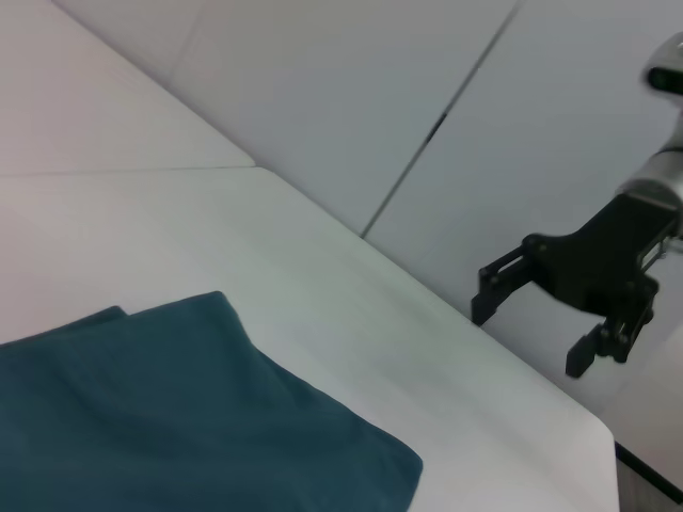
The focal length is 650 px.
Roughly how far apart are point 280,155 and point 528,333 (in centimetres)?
41.4

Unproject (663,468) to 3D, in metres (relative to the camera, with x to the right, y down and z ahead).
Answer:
(1.199, 0.764, 2.394)

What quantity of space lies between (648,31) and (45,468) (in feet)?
2.37

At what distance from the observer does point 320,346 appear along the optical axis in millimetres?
568

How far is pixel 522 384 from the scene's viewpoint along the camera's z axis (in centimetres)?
75.8

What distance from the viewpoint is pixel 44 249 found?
464mm

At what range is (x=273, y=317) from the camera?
566 millimetres

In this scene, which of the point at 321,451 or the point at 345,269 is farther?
the point at 345,269

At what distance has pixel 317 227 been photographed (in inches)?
32.64

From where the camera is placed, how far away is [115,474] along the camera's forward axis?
33.4cm

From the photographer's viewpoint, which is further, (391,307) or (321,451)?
(391,307)

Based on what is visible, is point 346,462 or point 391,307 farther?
point 391,307

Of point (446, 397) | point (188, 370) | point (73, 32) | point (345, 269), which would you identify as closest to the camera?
point (188, 370)

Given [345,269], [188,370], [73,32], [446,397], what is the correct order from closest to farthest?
[188,370]
[446,397]
[345,269]
[73,32]

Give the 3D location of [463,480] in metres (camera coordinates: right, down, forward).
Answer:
(0.102, 0.174, 0.516)

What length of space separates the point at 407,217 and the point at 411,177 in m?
0.05

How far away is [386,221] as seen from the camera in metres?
0.88

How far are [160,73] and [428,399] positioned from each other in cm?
65.0

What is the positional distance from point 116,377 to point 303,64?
1.947 ft

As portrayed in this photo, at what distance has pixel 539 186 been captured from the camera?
0.79 meters

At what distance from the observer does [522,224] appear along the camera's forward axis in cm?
80.8

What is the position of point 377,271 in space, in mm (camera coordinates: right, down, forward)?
(53, 15, 812)

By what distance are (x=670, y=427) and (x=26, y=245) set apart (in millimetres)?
2450
